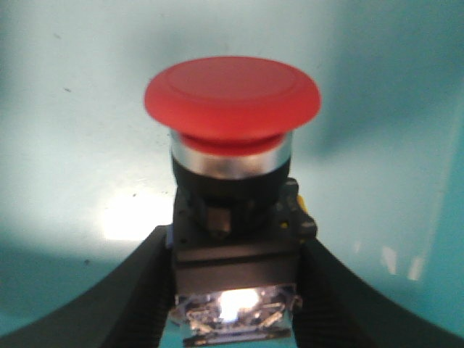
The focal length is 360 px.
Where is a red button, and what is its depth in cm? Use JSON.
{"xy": [222, 101], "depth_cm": 7.1}
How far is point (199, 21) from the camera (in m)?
0.161
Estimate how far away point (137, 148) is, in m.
0.175
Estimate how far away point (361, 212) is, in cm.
18.4
